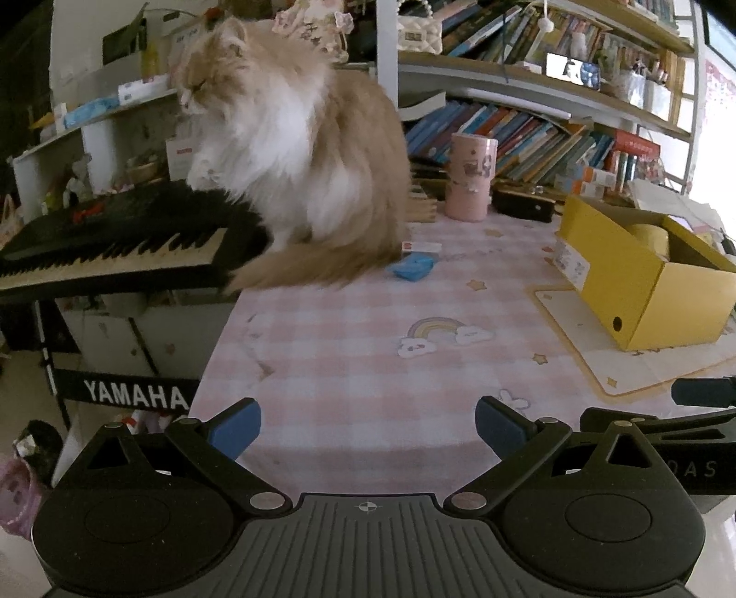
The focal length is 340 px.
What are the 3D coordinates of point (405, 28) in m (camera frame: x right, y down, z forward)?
(0.072, -0.585, 0.514)

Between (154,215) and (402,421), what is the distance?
0.648 meters

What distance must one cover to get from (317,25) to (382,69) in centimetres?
16.4

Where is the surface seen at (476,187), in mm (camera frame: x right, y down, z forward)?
(193, -237, 578)

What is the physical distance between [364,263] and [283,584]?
1.375 ft

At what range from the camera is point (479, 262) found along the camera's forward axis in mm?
477

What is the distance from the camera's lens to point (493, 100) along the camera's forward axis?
0.643m

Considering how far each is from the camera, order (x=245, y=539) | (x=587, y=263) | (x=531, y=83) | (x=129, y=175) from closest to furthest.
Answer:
(x=245, y=539), (x=587, y=263), (x=531, y=83), (x=129, y=175)

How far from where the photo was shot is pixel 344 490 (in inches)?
8.40

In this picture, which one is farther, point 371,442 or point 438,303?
point 438,303

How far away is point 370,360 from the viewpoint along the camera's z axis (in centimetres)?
31.6

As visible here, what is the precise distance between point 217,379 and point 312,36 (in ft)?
2.101

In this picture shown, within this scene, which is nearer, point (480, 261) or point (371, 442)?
point (371, 442)

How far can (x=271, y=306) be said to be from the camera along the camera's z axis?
38.6 cm

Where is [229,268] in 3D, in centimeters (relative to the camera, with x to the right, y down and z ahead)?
(-19.7, -6.8, 45.1)

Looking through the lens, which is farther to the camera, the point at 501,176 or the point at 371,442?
the point at 501,176

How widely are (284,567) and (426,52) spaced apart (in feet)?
2.571

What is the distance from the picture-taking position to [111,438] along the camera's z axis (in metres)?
0.071

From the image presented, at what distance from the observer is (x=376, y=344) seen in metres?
0.334

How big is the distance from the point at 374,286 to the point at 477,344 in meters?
0.151

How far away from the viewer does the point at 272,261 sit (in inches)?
16.97

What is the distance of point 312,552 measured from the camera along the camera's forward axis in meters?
0.047

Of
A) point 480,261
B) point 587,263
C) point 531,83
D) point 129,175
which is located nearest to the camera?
point 587,263
